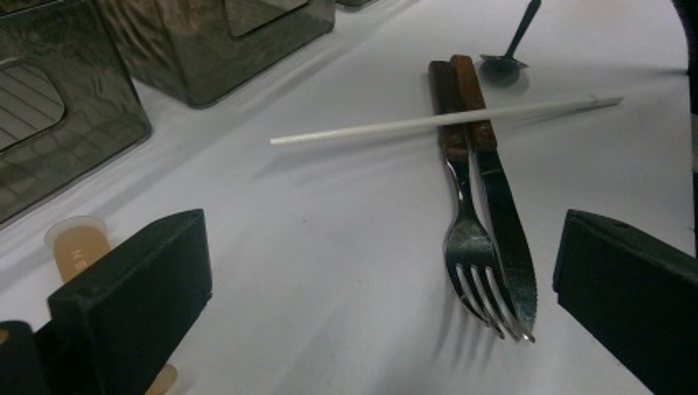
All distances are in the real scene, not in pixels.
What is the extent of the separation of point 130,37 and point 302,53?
11.4 cm

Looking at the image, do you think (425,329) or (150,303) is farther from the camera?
(425,329)

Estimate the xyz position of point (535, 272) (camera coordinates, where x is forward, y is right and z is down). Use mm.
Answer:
(161, 84, 34)

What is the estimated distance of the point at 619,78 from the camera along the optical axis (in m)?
0.276

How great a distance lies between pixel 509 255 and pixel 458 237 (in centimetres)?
2.3

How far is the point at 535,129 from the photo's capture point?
0.228 metres

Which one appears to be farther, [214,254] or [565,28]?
[565,28]

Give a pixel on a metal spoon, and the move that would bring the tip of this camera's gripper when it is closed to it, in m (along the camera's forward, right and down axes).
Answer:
(504, 63), offset (0.144, 0.103, -0.105)

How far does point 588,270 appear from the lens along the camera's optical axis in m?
0.073

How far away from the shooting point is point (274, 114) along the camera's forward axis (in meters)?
0.224

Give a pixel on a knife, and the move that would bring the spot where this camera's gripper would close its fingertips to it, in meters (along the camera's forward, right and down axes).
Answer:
(504, 226), offset (0.055, 0.064, 0.006)

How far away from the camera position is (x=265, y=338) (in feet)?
0.447

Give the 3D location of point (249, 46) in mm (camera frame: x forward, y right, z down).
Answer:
(230, -64, -97)

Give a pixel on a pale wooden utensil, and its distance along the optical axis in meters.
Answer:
(76,247), 0.138 meters

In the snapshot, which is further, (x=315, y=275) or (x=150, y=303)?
(x=315, y=275)

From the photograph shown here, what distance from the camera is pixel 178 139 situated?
0.206m

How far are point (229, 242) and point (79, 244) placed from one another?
5.7 cm

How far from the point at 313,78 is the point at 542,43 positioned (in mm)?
206

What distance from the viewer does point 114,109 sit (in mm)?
180

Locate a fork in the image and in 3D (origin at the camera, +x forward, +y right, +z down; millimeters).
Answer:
[471, 264], at (156, 54, 29)

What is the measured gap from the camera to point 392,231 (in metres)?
0.172
